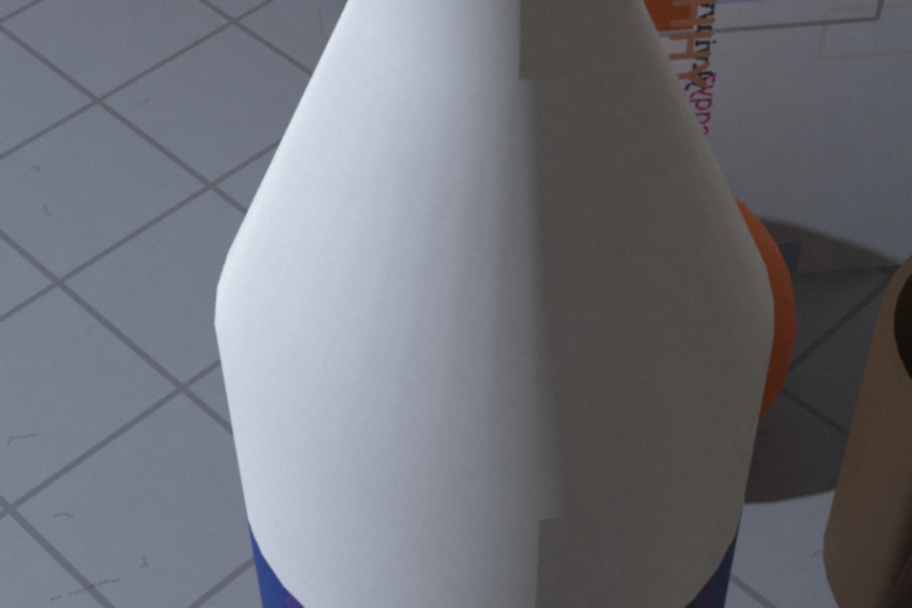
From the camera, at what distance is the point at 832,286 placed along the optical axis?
0.49m

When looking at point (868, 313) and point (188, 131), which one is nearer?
point (868, 313)

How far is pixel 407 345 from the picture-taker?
7.96 inches

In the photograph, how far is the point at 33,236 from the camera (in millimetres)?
509

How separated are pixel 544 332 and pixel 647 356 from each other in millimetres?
14

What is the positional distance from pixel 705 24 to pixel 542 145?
0.24 m

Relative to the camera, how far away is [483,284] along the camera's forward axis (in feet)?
0.65

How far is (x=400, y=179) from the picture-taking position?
195 millimetres

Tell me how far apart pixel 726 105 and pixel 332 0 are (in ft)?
0.61

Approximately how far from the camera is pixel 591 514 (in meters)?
0.21

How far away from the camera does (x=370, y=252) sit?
0.20 meters

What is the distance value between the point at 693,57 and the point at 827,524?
0.396ft

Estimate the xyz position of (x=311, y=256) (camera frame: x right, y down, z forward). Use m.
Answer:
(-0.017, -0.006, 0.207)

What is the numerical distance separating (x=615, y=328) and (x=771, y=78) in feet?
0.82

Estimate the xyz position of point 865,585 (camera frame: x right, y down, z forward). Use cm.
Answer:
(9.5, 6.5, 40.1)

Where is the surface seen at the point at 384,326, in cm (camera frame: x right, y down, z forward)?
(-0.8, 0.3, 20.3)

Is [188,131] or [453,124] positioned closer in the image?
[453,124]

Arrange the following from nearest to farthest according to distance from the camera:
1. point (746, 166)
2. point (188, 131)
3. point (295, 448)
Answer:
point (295, 448), point (746, 166), point (188, 131)

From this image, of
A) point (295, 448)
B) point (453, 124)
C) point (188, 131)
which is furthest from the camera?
point (188, 131)

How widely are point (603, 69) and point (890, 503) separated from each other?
213 mm

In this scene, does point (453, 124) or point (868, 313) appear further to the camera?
point (868, 313)

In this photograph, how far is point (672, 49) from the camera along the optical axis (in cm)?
42.8

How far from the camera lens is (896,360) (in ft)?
1.19
